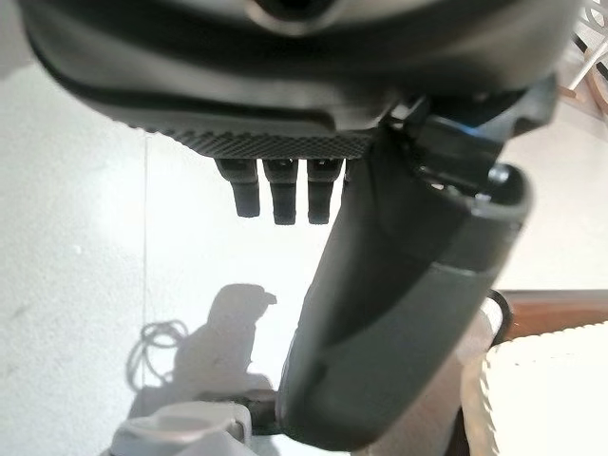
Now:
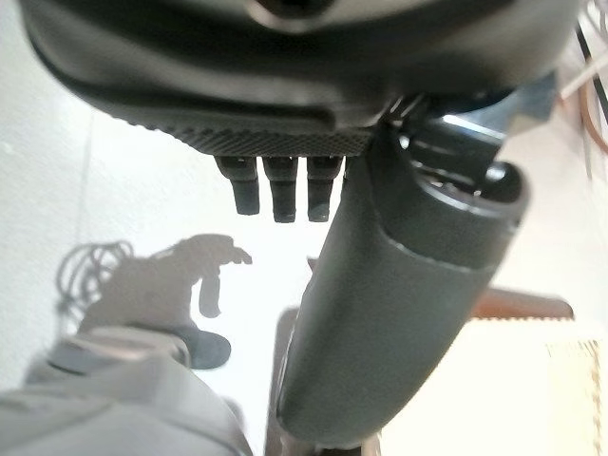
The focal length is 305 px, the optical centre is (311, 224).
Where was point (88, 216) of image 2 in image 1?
[151, 296]
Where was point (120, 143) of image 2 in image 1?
[170, 225]
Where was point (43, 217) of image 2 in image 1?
[112, 304]
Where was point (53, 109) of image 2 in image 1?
[111, 207]
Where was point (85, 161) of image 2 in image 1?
[142, 246]
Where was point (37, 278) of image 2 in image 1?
[113, 364]
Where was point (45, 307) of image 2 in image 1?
[122, 391]
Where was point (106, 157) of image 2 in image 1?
[160, 239]
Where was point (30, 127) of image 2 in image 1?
[94, 227]
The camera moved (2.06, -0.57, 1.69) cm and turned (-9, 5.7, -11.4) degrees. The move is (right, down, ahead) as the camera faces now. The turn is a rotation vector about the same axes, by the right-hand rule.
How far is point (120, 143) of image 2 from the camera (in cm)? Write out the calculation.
Same point in image 1: (170, 225)
Lens distortion: small
With the camera's turn undone = (170, 225) rotated by (9, -5.7, 11.4) degrees = (136, 142)
Shift in x = 136 - 120 = 16 px
Pixels from centre = 136 - 311 = -175 px
Depth = (focal length * move right - pixels from centre * move ahead) / shift = (305 * 2.06 - (-175) * 1.69) / 16 = (628.3 - (-295.75)) / 16 = 924.05 / 16 = 57.8 cm
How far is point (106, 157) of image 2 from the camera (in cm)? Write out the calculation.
Same point in image 1: (160, 239)
Lens distortion: small
With the camera's turn undone = (160, 239) rotated by (9, -5.7, 11.4) degrees = (123, 155)
Shift in x = 123 - 106 = 17 px
Pixels from centre = 123 - 311 = -188 px
Depth = (focal length * move right - pixels from centre * move ahead) / shift = (305 * 2.06 - (-188) * 1.69) / 17 = (628.3 - (-317.72)) / 17 = 946.02 / 17 = 55.6 cm
